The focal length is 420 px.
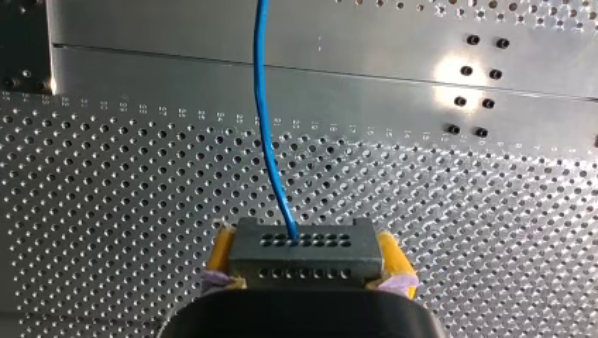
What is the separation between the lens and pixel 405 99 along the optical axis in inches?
17.36

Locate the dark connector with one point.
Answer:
(303,244)

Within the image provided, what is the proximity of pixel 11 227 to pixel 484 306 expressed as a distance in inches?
22.08

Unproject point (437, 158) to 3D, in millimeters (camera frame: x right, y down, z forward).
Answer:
(149, -24, 462)

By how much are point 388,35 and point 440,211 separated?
202 mm

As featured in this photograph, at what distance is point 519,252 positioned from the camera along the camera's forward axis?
0.498 meters

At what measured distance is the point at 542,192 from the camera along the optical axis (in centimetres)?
47.5

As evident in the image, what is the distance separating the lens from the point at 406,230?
48.7cm

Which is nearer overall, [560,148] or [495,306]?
[560,148]

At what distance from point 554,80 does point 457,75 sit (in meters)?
0.101

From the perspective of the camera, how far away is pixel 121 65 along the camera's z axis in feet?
1.405

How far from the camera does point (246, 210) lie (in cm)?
47.8

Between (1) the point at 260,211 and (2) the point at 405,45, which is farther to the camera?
(1) the point at 260,211

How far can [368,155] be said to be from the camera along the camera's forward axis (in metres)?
0.461

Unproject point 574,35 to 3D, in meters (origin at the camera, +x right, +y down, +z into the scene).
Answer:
(0.273, -0.145, 0.423)

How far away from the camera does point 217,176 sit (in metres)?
0.469

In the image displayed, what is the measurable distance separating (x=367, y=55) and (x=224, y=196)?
21.3 cm

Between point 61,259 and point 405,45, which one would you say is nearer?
point 405,45
